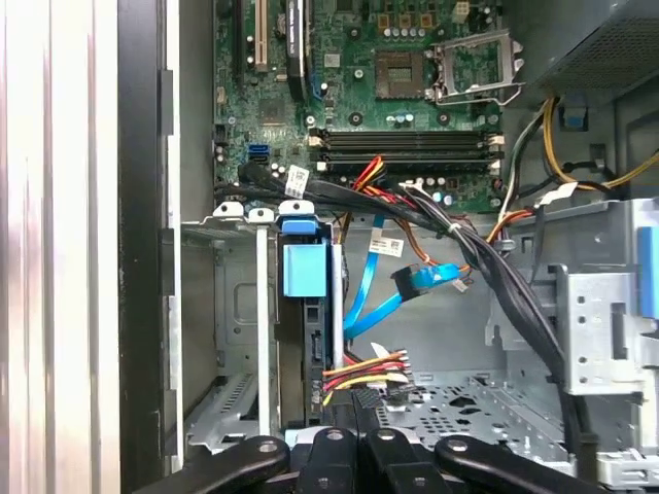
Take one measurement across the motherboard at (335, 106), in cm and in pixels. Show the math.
Physical span: about 24.3 cm
Edge pixels: (215, 106), (498, 106)
Apparent span = 498 - 215 = 283 px
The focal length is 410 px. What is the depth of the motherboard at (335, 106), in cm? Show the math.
Depth = focal length * physical span / apparent span = 410 * 24.3 / 283 = 35.2 cm
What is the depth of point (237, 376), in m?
0.331
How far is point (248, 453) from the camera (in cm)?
10.3
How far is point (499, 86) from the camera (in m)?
0.329
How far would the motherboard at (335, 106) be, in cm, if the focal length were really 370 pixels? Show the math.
Depth = focal length * physical span / apparent span = 370 * 24.3 / 283 = 31.8 cm
